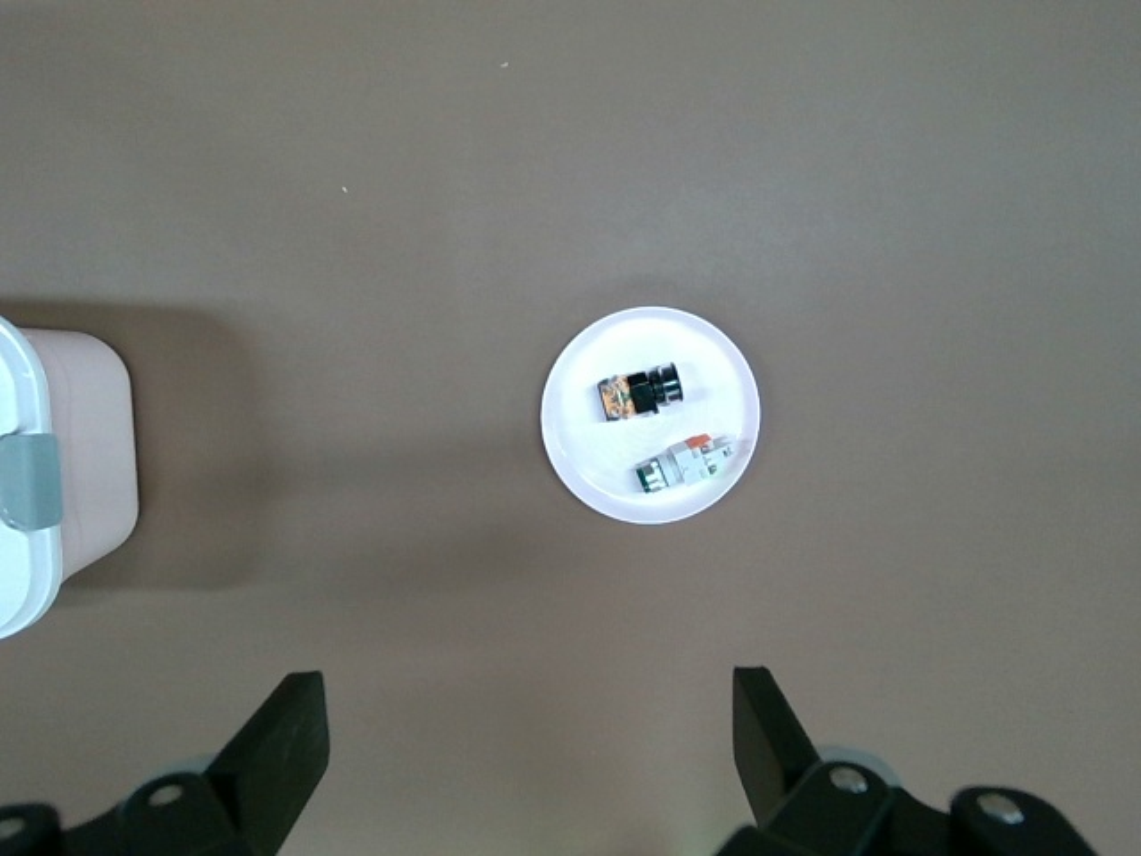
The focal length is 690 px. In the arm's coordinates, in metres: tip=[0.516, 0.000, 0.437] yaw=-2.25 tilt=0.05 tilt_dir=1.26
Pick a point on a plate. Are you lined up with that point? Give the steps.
Plate: at (596, 453)
Spot straight below the gripper: (579, 432)
Offset right in the picture ≈ 0.014 m
Offset up in the picture ≈ -0.019 m
Picture right, in the arm's axes = (cos(yaw), sin(yaw)) = (cos(-2.25), sin(-2.25)) = (-0.628, -0.778)
Picture up, in the arm's axes = (-sin(yaw), cos(yaw)) = (0.778, -0.628)
Move = offset right × picture right + offset up × picture up = 0.014 × (-0.628, -0.778) + (-0.019) × (0.778, -0.628) = (-0.024, 0.001) m
New position = tip + move = (0.516, 0.000) + (-0.024, 0.001) = (0.492, 0.001) m
Length of the move = √((-0.024)² + 0.001²) = 0.024 m
Lined up (within 0.02 m)? 0.024 ≥ 0.02, so no
